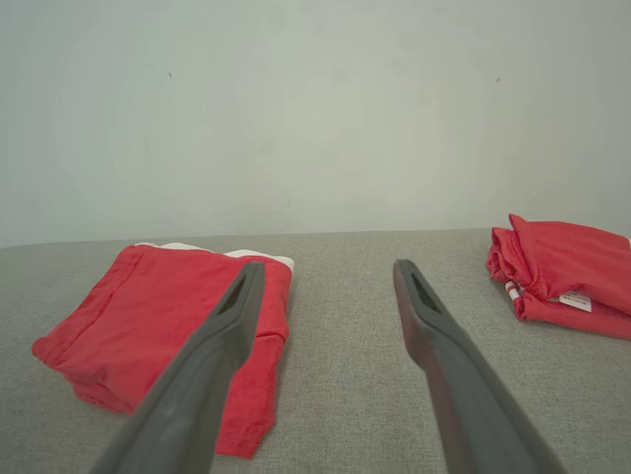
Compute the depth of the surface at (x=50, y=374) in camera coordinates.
26 cm.
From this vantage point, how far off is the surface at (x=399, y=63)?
52 cm.
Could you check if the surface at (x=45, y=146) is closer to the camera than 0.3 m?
No.
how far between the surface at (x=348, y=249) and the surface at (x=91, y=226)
63 cm.
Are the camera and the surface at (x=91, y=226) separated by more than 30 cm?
Yes.
